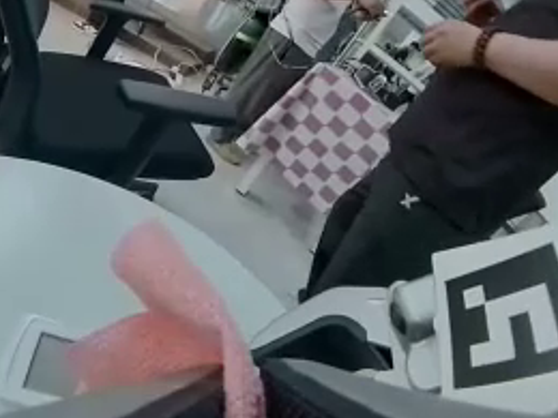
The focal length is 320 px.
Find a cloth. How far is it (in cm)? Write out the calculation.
Location: (322, 136)
Endpoints: (283, 175), (365, 93)
Size in pixels = sqrt((365 - 283)^2 + (175 - 93)^2) = 116 px
Physical size: about 52.3 cm
Depth = focal length * physical size / size in pixels = 320 * 52.3 / 116 = 144.3 cm
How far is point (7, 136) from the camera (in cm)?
52.7
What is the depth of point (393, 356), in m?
0.154
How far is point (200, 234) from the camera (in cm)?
32.1
